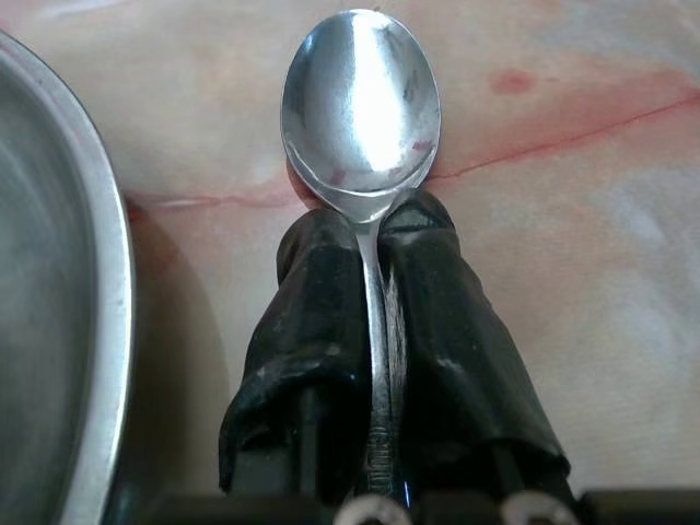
As for the spot at [581, 45] and the spot at [527, 220], the farther away is the spot at [581, 45].
The spot at [643, 271] has a depth from the camera of 0.10 m.
The z-distance from the camera to the spot at [574, 330] is 0.09 m.
